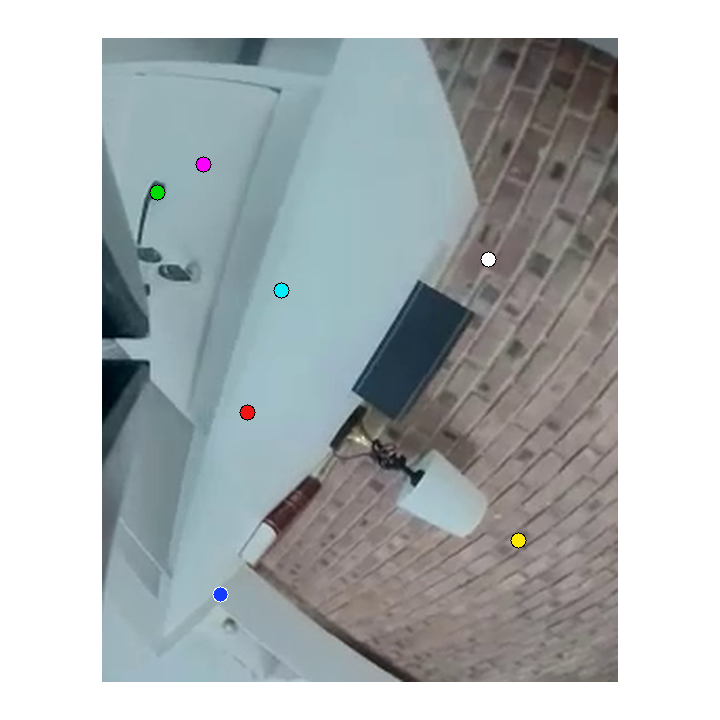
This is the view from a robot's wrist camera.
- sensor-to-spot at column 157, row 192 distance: 0.223 m
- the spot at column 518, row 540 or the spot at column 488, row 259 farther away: The spot at column 518, row 540
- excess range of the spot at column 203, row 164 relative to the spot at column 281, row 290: 0.039 m
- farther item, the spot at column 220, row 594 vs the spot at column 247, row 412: The spot at column 220, row 594
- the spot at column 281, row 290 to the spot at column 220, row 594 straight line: 1.592 m
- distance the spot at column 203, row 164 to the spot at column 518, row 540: 1.039 m
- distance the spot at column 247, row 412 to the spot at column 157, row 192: 0.212 m
